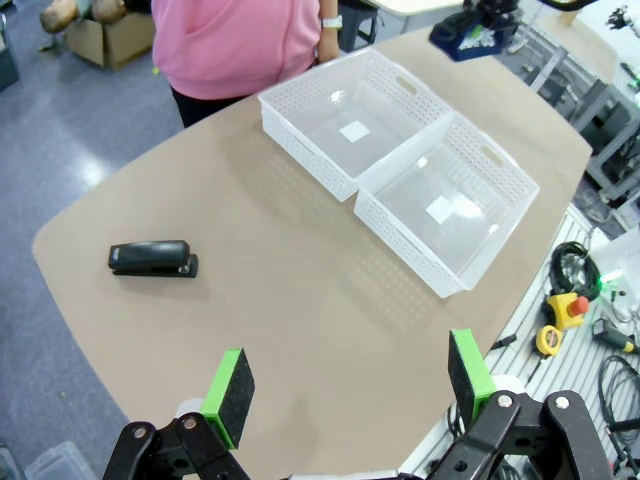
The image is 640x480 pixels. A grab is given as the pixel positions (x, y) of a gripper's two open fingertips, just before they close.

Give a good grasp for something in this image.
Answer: [[148, 284], [152, 239]]

